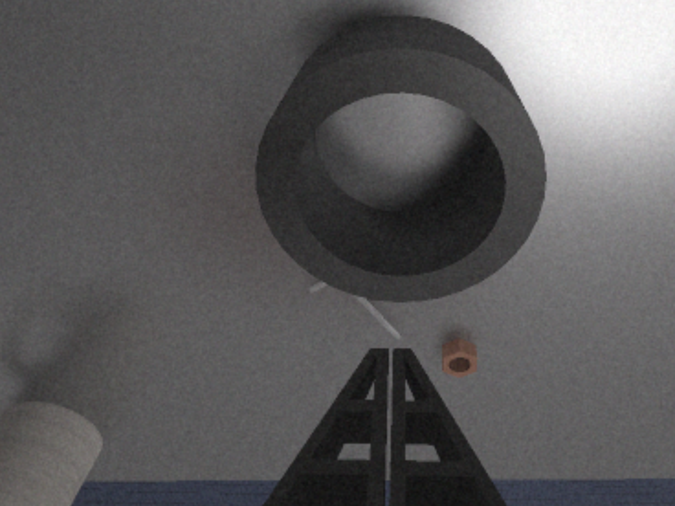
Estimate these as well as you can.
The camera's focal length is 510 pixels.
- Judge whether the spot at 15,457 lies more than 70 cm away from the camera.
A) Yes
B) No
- B
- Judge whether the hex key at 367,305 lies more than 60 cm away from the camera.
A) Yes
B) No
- B
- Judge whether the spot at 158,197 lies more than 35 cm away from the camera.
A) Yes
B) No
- B
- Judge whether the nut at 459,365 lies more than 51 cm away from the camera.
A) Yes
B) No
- B
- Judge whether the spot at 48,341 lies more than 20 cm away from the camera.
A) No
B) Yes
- B
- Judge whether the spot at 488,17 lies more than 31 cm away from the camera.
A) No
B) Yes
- A
